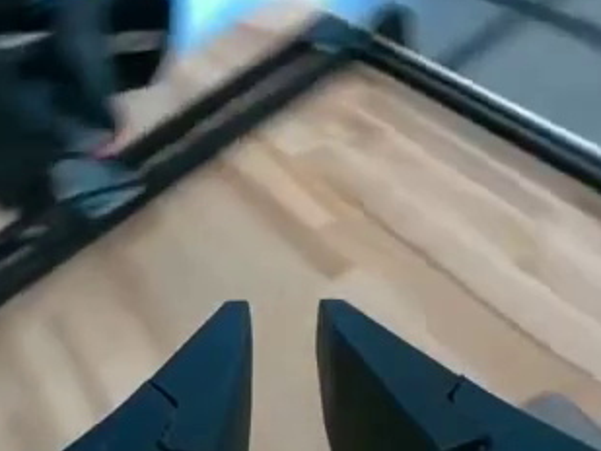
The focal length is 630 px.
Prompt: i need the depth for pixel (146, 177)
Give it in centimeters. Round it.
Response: roughly 62 centimeters

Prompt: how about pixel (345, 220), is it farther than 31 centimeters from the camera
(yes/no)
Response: yes

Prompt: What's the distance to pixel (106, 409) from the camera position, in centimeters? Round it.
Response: roughly 49 centimeters

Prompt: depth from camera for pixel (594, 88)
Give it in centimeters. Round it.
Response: roughly 193 centimeters

